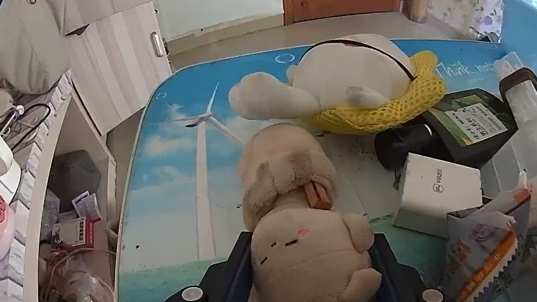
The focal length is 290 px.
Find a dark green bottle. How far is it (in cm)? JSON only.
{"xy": [458, 129], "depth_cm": 16.7}
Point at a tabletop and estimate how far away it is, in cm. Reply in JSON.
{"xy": [169, 180], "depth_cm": 17.1}
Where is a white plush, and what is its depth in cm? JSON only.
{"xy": [332, 78], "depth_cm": 14.3}
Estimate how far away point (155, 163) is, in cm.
18.1
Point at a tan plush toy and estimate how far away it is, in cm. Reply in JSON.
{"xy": [309, 264], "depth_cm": 8.9}
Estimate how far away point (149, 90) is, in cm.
87.7
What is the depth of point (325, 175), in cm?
11.5
